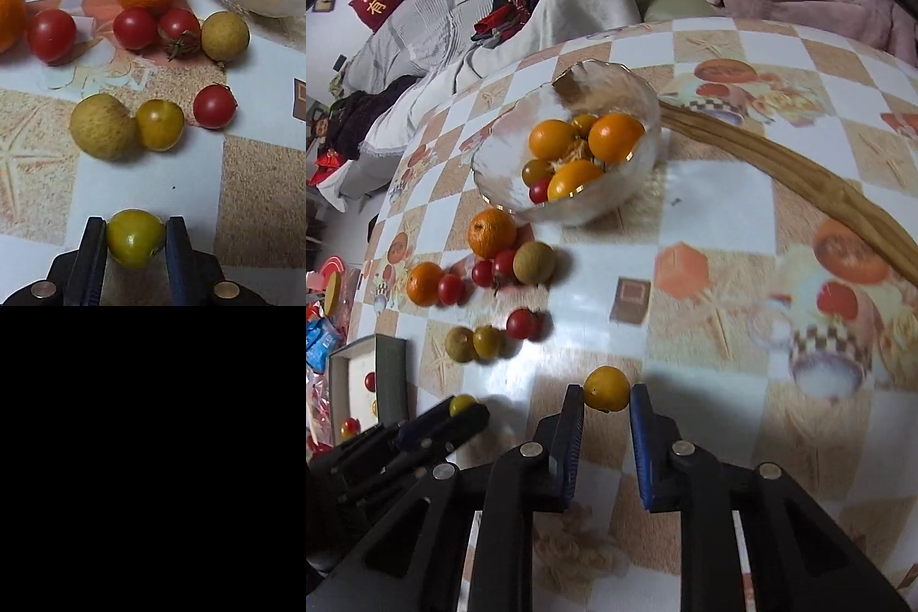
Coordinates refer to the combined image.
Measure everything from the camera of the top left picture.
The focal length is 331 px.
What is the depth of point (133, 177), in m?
0.144
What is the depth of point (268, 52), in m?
0.177
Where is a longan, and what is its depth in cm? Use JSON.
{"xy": [103, 125], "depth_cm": 12.3}
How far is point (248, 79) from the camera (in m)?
0.169
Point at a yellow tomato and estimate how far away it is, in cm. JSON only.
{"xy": [160, 125], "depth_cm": 13.3}
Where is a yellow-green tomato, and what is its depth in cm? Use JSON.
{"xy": [134, 238], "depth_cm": 11.1}
